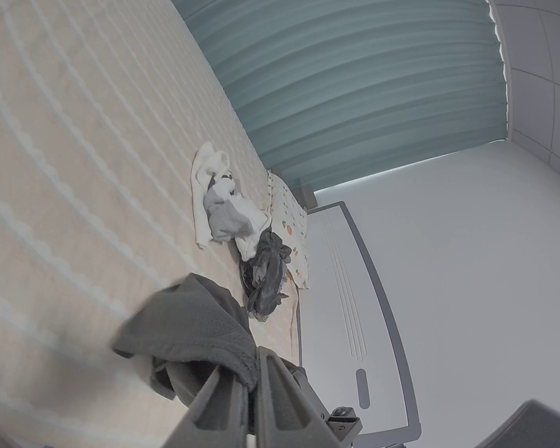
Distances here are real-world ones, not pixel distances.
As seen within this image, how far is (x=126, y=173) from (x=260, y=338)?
0.547 metres

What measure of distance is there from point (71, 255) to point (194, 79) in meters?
0.834

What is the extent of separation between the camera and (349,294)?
0.952 meters

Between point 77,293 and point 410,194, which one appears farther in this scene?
point 410,194

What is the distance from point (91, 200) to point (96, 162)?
0.213 feet

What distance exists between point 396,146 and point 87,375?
2.123m

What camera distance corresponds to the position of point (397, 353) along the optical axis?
2.171 feet

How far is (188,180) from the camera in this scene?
0.458 metres

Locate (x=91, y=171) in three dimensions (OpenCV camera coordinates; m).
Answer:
(-0.262, -0.083, 0.210)

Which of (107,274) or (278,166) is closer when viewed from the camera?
(107,274)

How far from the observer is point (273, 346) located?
1.992 ft

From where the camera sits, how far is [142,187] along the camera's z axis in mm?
305

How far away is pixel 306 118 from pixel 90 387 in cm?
176.0

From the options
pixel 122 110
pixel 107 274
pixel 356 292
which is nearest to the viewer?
pixel 107 274

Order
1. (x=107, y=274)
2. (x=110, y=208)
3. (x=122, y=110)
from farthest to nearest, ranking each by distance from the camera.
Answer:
(x=122, y=110) > (x=110, y=208) > (x=107, y=274)

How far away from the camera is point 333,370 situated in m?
0.690

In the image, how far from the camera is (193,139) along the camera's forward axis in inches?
21.10

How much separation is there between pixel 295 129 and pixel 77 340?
171.4 centimetres

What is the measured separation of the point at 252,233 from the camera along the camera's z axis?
1.679 feet

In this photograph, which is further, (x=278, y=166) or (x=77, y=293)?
(x=278, y=166)

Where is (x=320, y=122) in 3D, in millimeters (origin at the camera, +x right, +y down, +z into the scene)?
(328, -797, 1528)

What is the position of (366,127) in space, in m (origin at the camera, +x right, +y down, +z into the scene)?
(0.713, -0.789, 1.544)

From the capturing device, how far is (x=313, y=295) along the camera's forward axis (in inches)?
40.07
